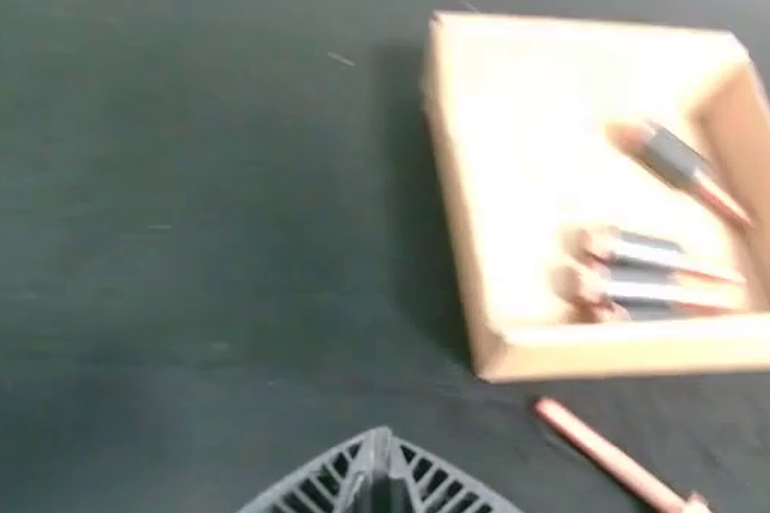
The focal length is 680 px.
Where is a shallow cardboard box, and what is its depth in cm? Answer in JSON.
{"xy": [656, 349], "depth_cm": 25.9}
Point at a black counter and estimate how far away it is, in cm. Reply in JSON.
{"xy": [176, 215], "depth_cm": 26.9}
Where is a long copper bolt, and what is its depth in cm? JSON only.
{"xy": [618, 468], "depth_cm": 25.4}
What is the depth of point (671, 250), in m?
0.300
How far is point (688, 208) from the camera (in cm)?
32.4
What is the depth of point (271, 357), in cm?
25.0
